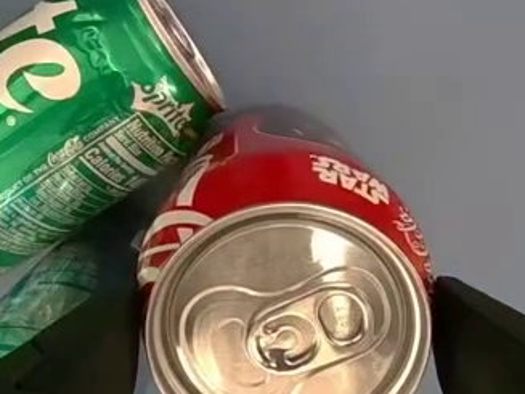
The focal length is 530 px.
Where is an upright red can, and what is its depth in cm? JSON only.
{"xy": [288, 316], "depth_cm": 9.4}
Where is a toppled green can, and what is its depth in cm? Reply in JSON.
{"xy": [15, 132], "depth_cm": 12.9}
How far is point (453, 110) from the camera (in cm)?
19.1
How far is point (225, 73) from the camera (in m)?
0.189
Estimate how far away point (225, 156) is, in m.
0.112
